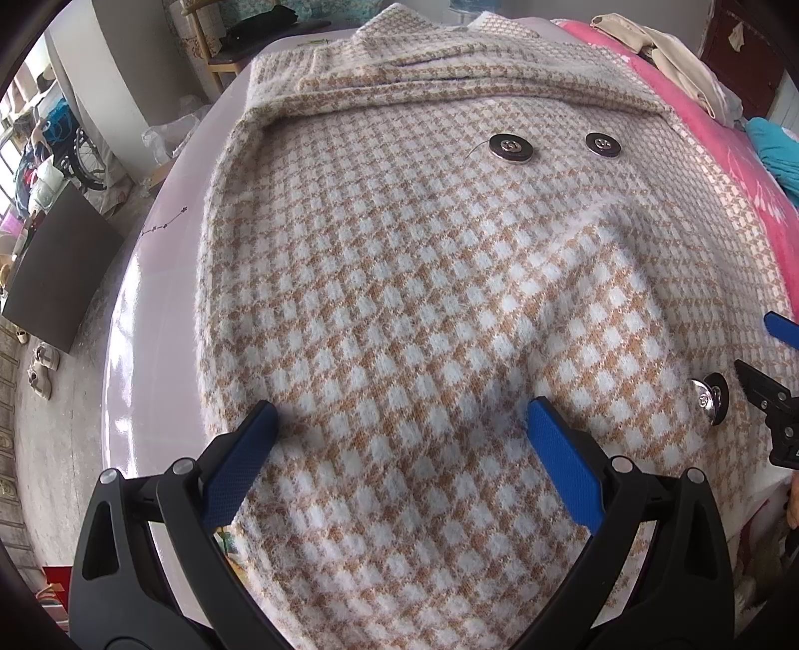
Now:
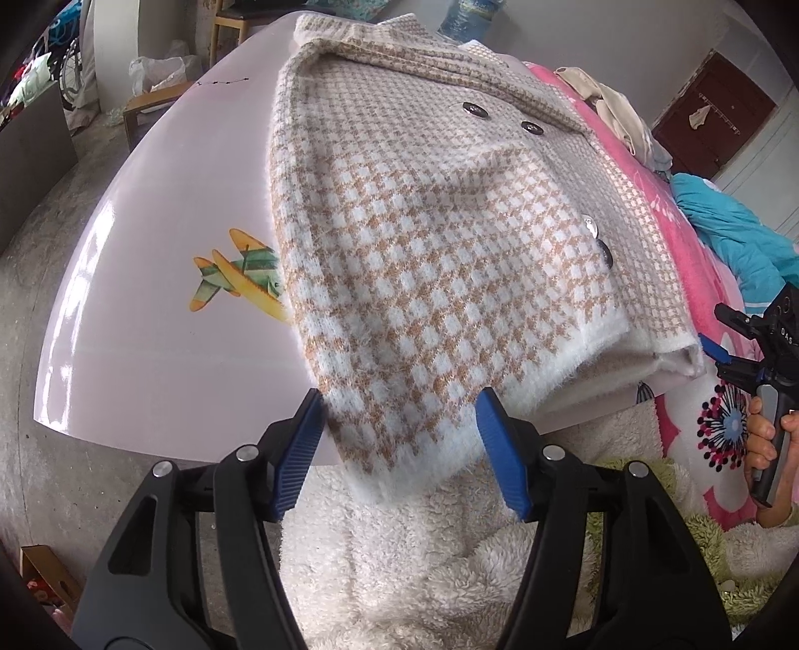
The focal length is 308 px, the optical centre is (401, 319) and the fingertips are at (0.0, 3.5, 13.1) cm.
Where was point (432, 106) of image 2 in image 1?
[439, 169]
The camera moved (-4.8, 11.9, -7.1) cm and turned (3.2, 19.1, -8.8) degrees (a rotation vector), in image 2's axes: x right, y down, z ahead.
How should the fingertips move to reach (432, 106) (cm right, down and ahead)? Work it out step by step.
Same point in image 1: (439, 169)
Lens distortion: too large to triangulate
Depth by eye ≈ 23.2 cm
Right of the camera ≈ 2.8 cm
Down from the camera ≈ -19.4 cm
Offset = (right, down, depth) − fingertips = (2.8, -19.4, 23.2) − (0.0, 3.5, 13.1) = (2.8, -22.9, 10.1) cm
Between the fingers? no
